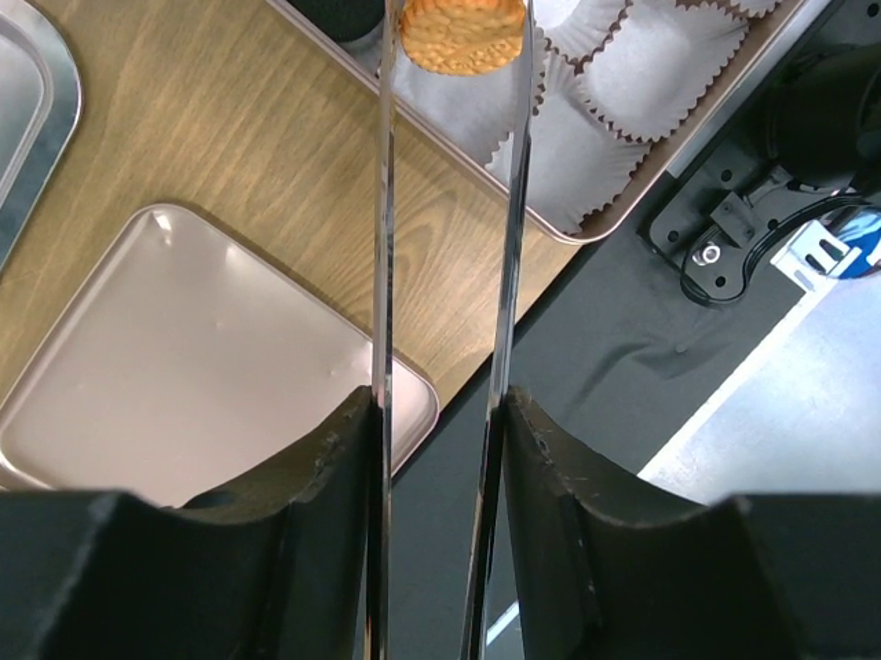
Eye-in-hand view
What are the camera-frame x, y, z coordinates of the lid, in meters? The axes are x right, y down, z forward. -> -0.142, 0.020, 0.288
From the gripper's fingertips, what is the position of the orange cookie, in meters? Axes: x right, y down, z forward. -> 0.008, -0.127, 0.046
